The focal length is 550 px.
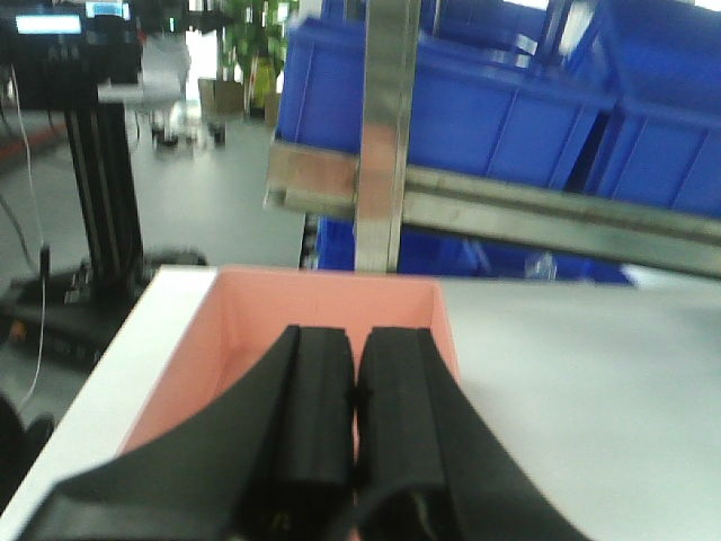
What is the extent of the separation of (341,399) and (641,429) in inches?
22.17

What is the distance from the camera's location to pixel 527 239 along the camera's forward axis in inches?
32.32

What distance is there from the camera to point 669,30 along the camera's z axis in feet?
3.222

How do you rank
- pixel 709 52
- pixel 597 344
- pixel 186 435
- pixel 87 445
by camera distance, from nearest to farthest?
1. pixel 186 435
2. pixel 87 445
3. pixel 597 344
4. pixel 709 52

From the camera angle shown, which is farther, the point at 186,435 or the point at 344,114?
the point at 344,114

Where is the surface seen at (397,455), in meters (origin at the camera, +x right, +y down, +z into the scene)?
(0.007, 0.029, 0.076)

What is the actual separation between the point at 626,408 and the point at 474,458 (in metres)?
0.585

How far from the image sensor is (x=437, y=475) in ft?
0.233

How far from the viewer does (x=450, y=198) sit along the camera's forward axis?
79.2 centimetres

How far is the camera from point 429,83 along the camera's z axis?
0.745 m

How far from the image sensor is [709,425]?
56.5 centimetres

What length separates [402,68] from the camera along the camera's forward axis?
630mm

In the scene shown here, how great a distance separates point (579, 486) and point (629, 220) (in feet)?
1.490

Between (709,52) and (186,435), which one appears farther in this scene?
(709,52)

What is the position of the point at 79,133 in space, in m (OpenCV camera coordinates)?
(-0.765, -0.321, 1.599)

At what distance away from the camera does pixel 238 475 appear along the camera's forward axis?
0.214 feet

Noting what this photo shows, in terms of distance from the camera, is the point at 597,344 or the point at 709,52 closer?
the point at 597,344

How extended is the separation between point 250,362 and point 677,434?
0.430 m

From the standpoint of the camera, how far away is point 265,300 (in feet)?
1.829

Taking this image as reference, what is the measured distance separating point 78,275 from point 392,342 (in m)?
2.112

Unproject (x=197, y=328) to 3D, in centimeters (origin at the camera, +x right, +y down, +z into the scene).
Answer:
(-13.0, 7.2, 48.5)

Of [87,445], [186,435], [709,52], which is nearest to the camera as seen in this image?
[186,435]

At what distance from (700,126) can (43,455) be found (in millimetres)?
855
